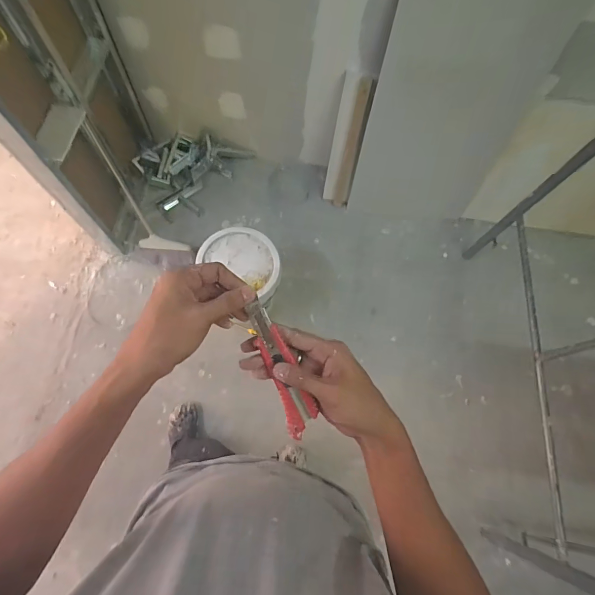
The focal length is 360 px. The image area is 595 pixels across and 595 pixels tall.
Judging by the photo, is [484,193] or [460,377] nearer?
[460,377]

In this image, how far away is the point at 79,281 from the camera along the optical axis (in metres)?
1.56

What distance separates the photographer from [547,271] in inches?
63.89

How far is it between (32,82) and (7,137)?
20.8cm

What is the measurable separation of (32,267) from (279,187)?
1.11 m

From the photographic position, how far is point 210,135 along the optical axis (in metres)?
1.63

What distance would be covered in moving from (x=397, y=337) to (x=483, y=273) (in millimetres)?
458

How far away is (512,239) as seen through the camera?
4.997ft

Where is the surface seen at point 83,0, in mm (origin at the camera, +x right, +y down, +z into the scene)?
(-663, -921, 1120)

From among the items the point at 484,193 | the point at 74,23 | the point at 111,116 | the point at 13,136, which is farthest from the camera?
the point at 484,193

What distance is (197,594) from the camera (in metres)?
0.27

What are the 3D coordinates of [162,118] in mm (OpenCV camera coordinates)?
(-596, -792, 1599)

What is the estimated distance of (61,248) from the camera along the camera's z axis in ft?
5.18

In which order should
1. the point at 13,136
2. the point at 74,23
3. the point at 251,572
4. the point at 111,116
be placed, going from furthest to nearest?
the point at 111,116 → the point at 74,23 → the point at 13,136 → the point at 251,572

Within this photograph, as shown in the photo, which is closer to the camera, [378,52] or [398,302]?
[378,52]

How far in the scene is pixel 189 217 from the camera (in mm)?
1664

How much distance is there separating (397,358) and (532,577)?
2.674 feet

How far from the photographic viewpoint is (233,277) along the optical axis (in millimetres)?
382

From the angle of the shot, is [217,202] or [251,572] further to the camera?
[217,202]

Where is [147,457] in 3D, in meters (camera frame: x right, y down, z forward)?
(-0.579, 0.619, 1.418)

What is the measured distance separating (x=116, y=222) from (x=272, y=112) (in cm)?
84.0

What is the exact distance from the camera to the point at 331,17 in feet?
3.80

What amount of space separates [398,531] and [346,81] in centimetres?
138.5
